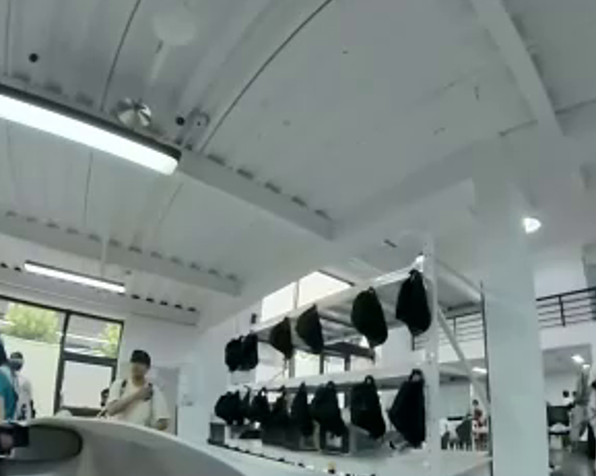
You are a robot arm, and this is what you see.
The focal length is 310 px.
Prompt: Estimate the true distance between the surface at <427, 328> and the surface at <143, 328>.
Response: Roughly 4.86 m

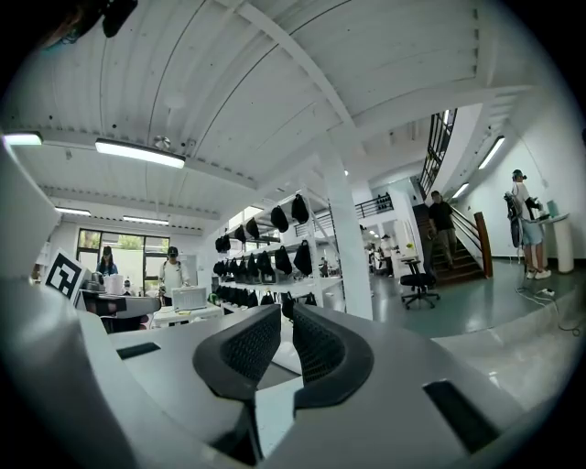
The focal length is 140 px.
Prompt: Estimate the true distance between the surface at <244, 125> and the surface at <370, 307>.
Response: Roughly 2.48 m

